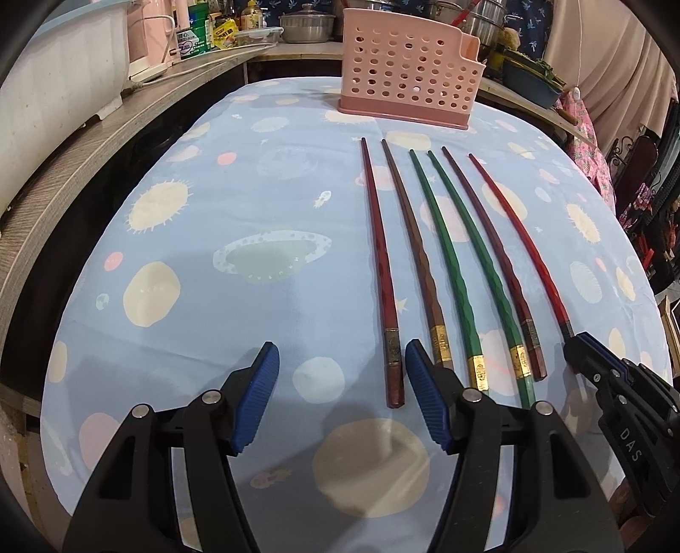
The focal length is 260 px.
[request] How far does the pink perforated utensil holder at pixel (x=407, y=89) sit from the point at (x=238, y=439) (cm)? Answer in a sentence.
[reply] The actual distance between the point at (x=238, y=439) and the pink perforated utensil holder at pixel (x=407, y=89) is close to 36 cm.
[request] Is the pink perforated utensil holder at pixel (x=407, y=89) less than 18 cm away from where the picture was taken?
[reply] Nope.
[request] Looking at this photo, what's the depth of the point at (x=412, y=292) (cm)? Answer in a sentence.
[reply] The camera sees the point at (x=412, y=292) at a depth of 15 cm.
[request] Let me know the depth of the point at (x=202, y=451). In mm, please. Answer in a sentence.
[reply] Measured from the camera, the point at (x=202, y=451) is 50 mm away.
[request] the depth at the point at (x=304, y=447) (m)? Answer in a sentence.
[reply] Relative to the camera, the point at (x=304, y=447) sits at a depth of 0.10 m.
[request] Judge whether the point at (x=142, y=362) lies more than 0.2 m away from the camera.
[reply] Nope.
